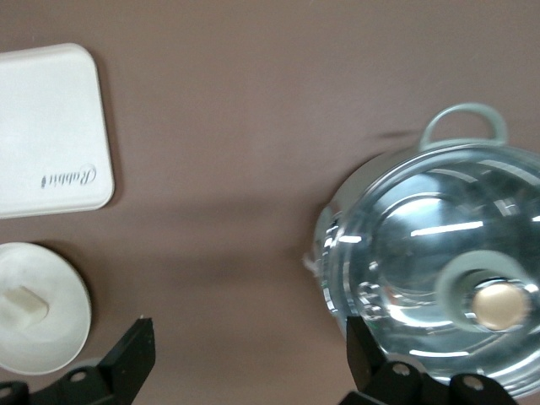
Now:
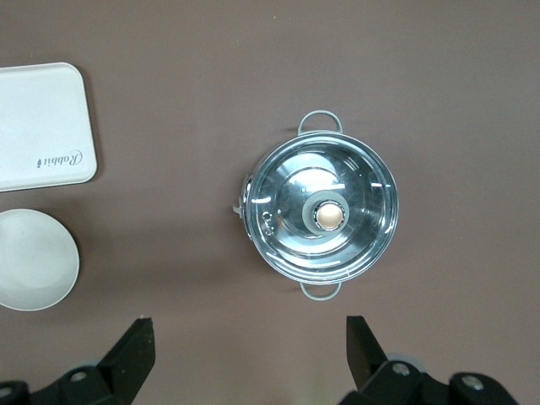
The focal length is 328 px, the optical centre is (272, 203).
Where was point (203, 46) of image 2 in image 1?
[262, 12]
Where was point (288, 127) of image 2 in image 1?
[388, 132]
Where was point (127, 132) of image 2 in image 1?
[154, 139]
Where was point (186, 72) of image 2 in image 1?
[237, 51]
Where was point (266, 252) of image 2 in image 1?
hidden
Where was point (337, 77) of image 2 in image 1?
[470, 50]
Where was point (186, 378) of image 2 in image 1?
out of view
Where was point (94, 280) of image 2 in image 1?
[111, 337]
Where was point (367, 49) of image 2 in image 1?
[528, 0]
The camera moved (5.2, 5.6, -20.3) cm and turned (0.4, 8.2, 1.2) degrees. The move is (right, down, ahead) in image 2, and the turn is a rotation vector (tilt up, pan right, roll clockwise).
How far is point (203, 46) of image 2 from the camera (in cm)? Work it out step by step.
Same point in image 1: (262, 12)
Lens distortion: small
Corrected for the turn = (262, 12) rotated by (-0.4, -8.2, -1.2) degrees = (211, 13)
Shift in y = 13 - 46 = -33 px
Pixels from centre = 13 - 203 = -190 px
Depth = (focal length * move down - pixels from centre * move ahead) / shift = (328 * 5.6 - (-190) * (-20.3)) / (-33) = (1836.8 - 3857) / (-33) = -2020.2 / (-33) = 61.2 cm
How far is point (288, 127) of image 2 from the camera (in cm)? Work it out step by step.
Same point in image 1: (388, 132)
Lens distortion: small
Corrected for the turn = (388, 132) rotated by (-0.4, -8.2, -1.2) degrees = (336, 135)
Shift in x = 336 - 288 = 48 px
Pixels from centre = 336 - 272 = 64 px
Depth = (focal length * move right - pixels from centre * move ahead) / shift = (328 * 5.2 - 64 * (-20.3)) / 48 = (1705.6 - (-1299.2)) / 48 = 3004.8 / 48 = 62.6 cm
